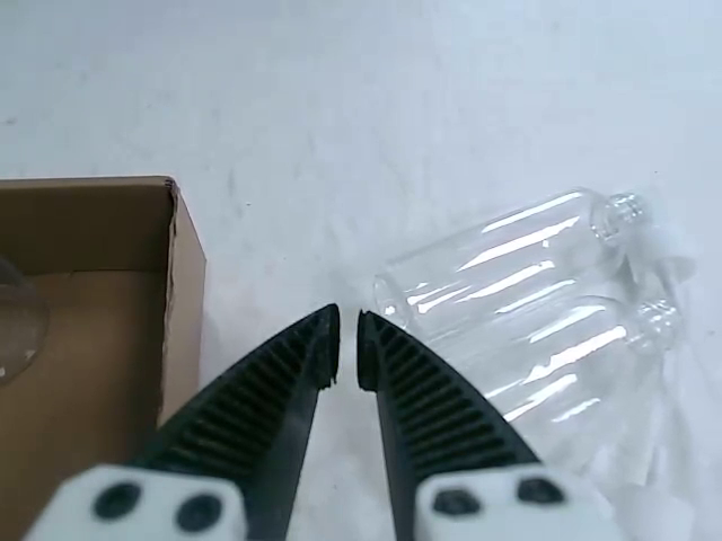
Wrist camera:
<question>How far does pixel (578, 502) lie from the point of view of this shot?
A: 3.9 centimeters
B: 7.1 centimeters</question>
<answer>B</answer>
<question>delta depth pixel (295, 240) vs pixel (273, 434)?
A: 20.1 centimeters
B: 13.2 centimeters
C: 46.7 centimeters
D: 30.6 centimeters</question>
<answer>B</answer>
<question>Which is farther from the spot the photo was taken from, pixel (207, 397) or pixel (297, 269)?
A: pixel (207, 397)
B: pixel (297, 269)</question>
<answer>B</answer>
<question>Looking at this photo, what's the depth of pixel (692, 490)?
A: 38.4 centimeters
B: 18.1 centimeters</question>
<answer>B</answer>
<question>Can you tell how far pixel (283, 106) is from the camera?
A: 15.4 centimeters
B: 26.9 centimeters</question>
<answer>B</answer>
